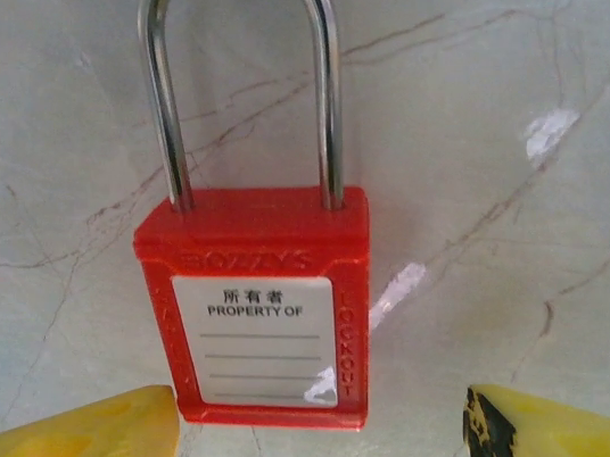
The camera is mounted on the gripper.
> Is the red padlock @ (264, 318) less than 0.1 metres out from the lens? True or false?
true
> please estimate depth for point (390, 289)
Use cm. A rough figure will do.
10 centimetres
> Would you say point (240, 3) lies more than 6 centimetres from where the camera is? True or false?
true
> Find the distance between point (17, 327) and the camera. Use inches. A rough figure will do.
4 inches
